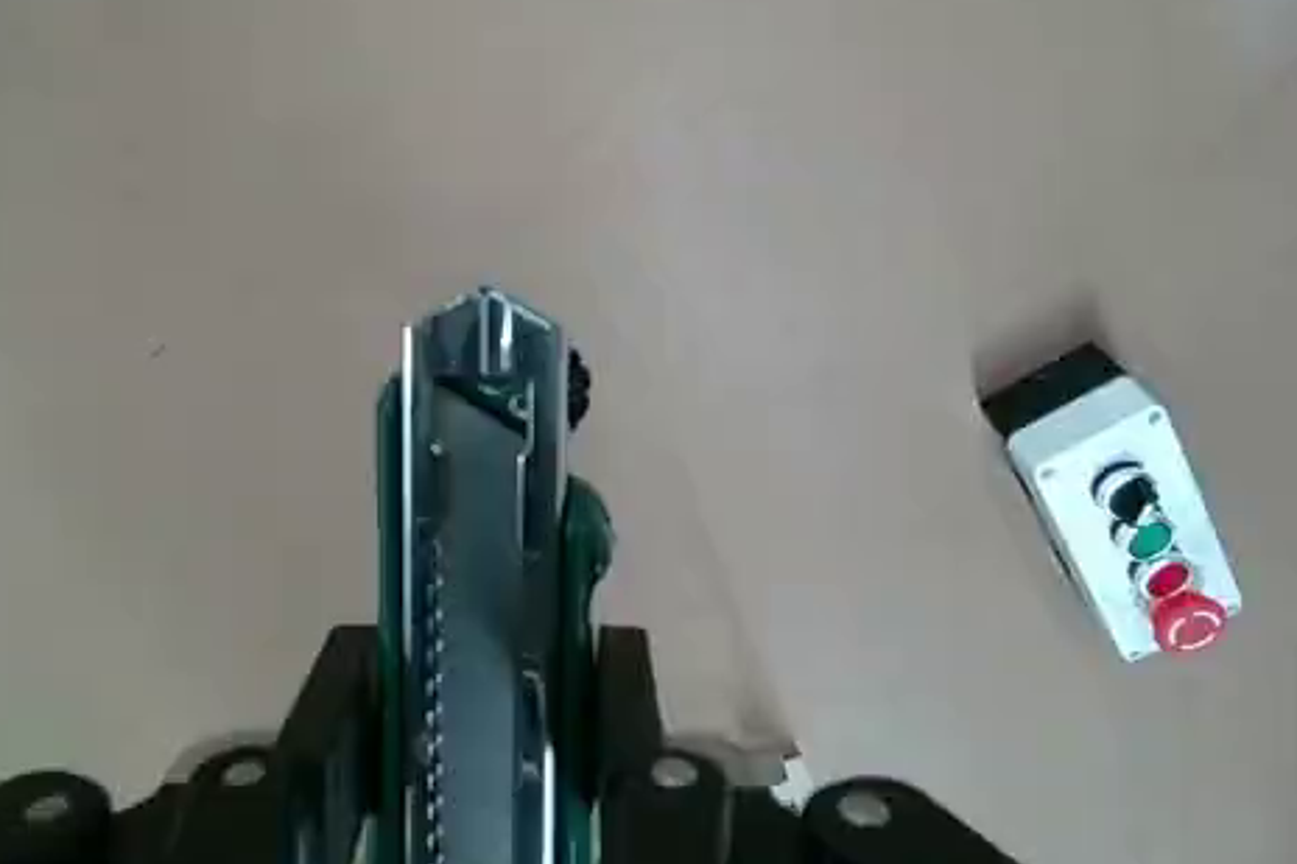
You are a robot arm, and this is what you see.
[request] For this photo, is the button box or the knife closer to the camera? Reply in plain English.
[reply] Of the knife and the button box, the one nearer the lens is the knife.
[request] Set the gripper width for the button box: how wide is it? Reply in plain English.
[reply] The breadth of the button box is about 7.6 centimetres.
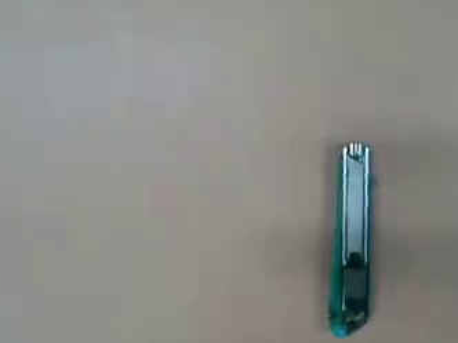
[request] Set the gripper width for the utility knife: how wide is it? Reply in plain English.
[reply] The breadth of the utility knife is about 3.1 centimetres.
